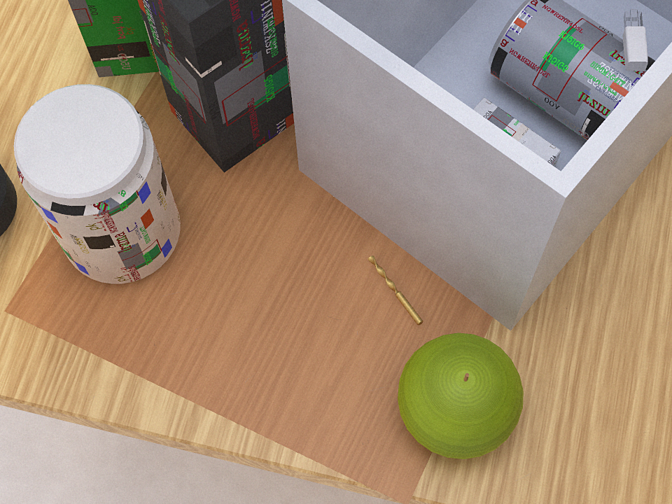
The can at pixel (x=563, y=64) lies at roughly 78.7cm from the camera.
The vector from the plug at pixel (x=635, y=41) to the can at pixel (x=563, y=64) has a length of 5.1cm.
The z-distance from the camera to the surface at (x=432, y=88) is 60.9cm.
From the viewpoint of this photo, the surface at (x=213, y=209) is 82.5cm away.
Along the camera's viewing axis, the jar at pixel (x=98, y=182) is 67.4cm out.
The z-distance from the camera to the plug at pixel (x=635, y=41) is 77.2cm.
